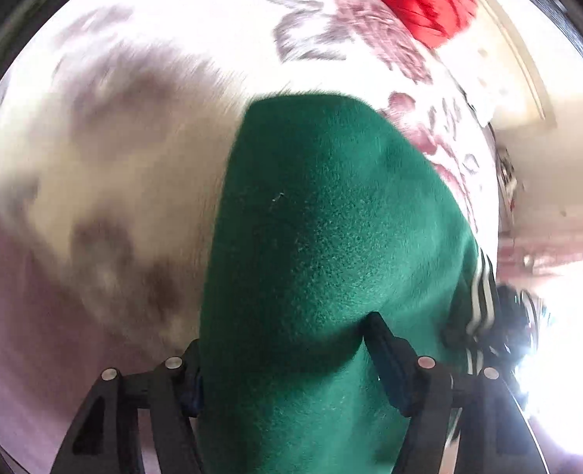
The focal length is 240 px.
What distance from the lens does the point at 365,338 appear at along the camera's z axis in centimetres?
10.0

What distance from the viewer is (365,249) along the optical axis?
0.331 ft

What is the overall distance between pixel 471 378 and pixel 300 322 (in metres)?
0.071

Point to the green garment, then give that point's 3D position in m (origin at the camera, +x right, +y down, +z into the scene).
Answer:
(328, 259), at (0.014, 0.009, 0.091)

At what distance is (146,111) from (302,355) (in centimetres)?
20.0

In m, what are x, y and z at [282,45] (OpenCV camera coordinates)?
(-0.013, -0.235, 0.226)

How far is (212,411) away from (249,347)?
0.110ft

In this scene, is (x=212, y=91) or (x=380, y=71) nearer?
(x=212, y=91)

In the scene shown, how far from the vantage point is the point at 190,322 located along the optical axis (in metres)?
0.155

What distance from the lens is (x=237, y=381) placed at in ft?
0.249

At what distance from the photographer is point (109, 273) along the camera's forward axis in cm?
12.9

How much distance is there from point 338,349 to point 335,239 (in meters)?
0.046

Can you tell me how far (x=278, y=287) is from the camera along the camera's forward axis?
0.275 ft

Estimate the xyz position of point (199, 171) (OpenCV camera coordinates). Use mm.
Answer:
(-70, -50, 171)

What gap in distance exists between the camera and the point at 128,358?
126 millimetres

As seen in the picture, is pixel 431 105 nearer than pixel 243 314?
No

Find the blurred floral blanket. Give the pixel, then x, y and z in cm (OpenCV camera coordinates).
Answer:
(133, 150), at (-11.8, -6.6, 14.3)

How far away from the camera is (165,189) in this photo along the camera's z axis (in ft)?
0.510

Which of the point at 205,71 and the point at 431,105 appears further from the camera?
the point at 431,105
